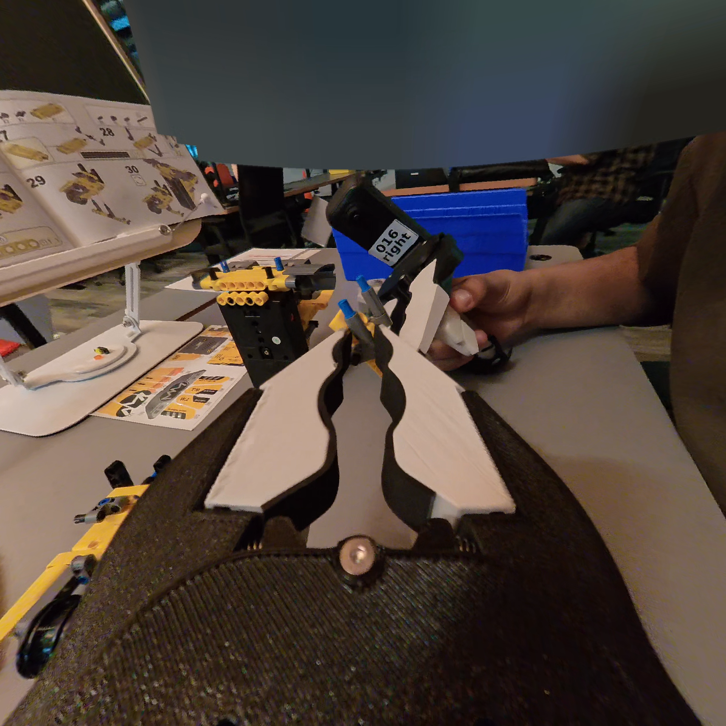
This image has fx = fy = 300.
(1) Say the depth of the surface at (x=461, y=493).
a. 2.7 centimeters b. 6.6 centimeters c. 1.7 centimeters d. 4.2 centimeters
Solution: b
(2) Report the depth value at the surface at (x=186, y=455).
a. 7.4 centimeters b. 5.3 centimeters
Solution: a
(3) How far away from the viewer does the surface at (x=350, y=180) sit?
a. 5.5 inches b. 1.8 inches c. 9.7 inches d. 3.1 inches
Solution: c
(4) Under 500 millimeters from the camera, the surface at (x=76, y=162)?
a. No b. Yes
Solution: b
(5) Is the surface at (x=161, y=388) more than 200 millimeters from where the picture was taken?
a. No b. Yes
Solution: b
